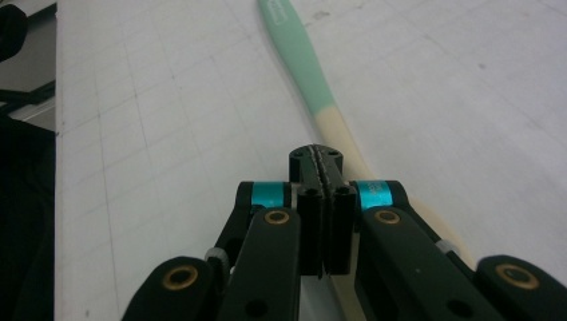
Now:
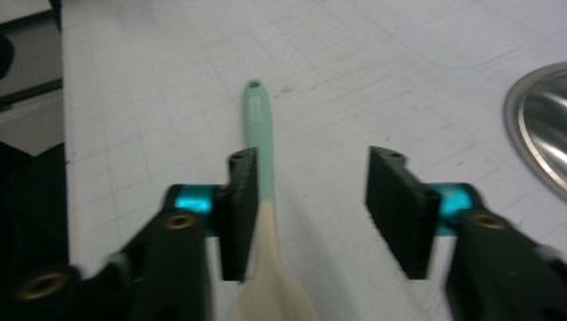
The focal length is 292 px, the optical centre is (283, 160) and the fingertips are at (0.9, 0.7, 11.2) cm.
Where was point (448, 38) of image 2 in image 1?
out of view
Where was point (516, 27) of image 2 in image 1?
out of view
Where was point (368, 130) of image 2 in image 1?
[449, 56]
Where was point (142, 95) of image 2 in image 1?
[138, 45]
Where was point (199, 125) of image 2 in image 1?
[207, 73]
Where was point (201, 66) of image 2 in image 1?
[207, 0]
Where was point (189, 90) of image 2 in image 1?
[193, 31]
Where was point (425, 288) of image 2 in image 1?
out of view
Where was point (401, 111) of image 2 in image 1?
[503, 21]
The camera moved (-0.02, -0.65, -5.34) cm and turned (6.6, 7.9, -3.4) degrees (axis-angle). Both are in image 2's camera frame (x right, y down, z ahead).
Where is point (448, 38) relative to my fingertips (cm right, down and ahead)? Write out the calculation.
Same point in image 1: out of view, so can't triangulate
Depth by eye ≈ 24.1 cm
Right of the camera ≈ 13.8 cm
Down from the camera ≈ -10.2 cm
Offset = (right, down, depth) - fingertips = (13.8, -10.2, 24.1) - (0.9, 0.7, 11.2) = (12.9, -10.9, 12.9) cm
Would the fingertips close on that exact spot? no
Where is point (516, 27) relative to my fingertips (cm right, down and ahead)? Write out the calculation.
Same point in image 1: out of view, so can't triangulate
Depth by eye ≈ 24.4 cm
Right of the camera ≈ 19.7 cm
Down from the camera ≈ -11.2 cm
Offset = (right, down, depth) - fingertips = (19.7, -11.2, 24.4) - (0.9, 0.7, 11.2) = (18.8, -11.9, 13.2) cm
Would the fingertips close on that exact spot? no
